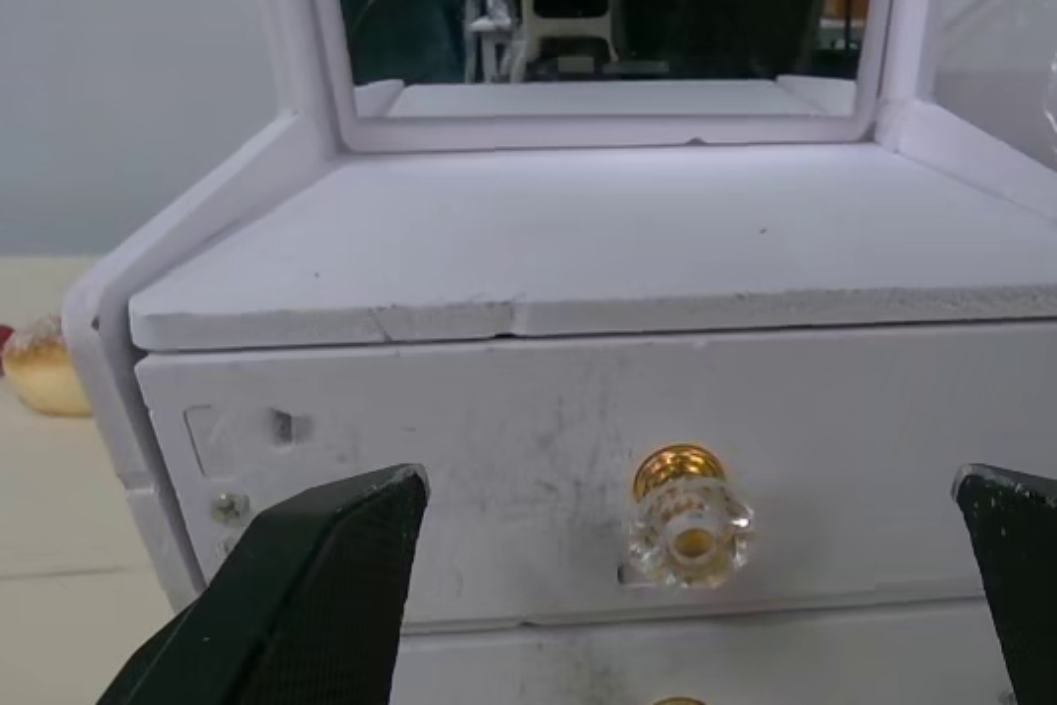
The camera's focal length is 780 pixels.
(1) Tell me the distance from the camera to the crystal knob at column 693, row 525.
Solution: 120 mm.
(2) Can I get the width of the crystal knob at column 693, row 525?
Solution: 19 mm.
